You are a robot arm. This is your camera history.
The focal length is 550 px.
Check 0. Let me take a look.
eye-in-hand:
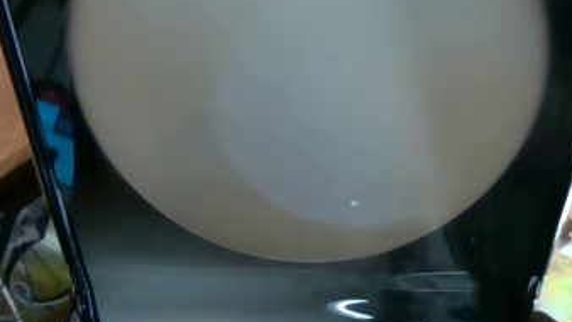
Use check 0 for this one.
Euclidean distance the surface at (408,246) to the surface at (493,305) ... 1.8 centimetres
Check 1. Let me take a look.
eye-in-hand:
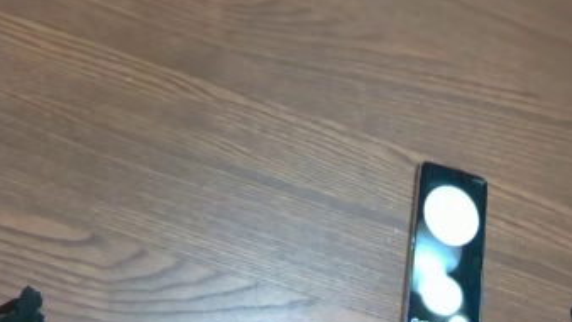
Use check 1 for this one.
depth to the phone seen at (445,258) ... 48.8 centimetres
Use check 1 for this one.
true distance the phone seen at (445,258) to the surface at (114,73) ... 33.6 centimetres
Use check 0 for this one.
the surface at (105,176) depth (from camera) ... 7.3 centimetres
